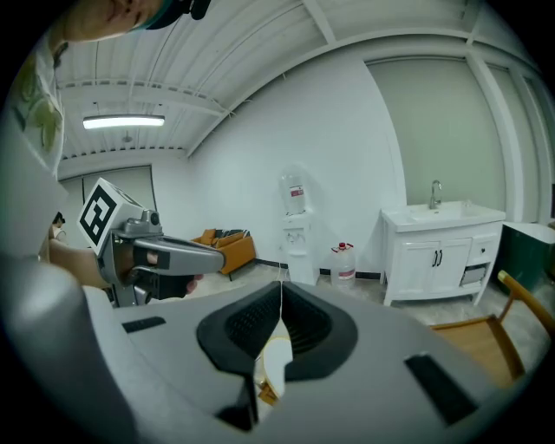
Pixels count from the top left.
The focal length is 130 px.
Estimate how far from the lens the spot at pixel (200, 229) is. 342.0 centimeters
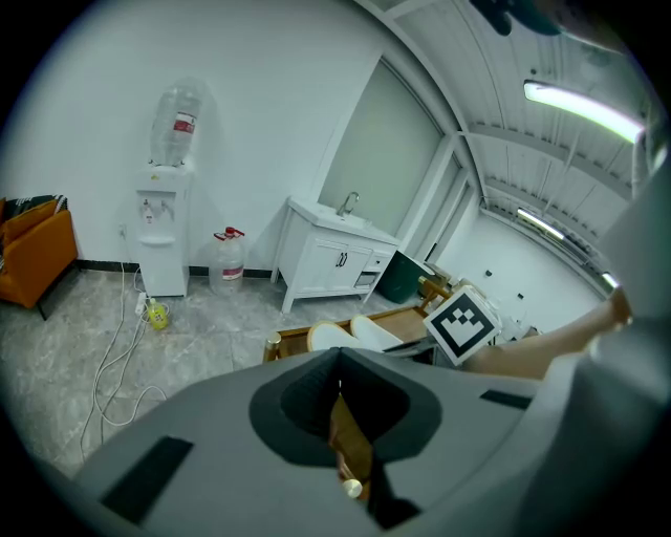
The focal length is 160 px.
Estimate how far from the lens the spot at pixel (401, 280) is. 188.1 centimeters
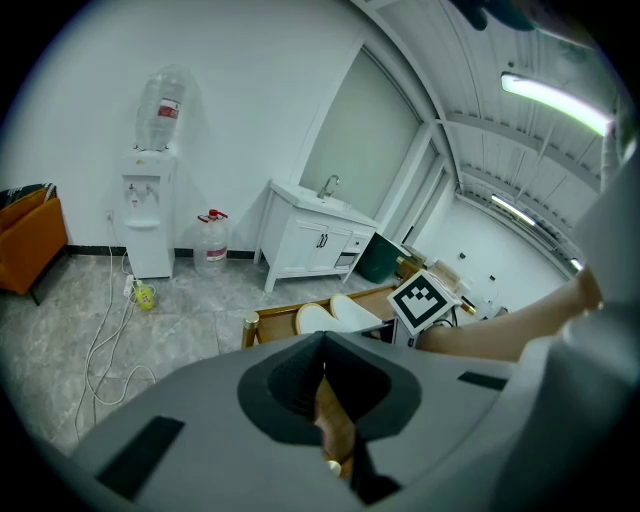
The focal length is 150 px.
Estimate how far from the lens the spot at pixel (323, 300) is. 39.1 centimeters
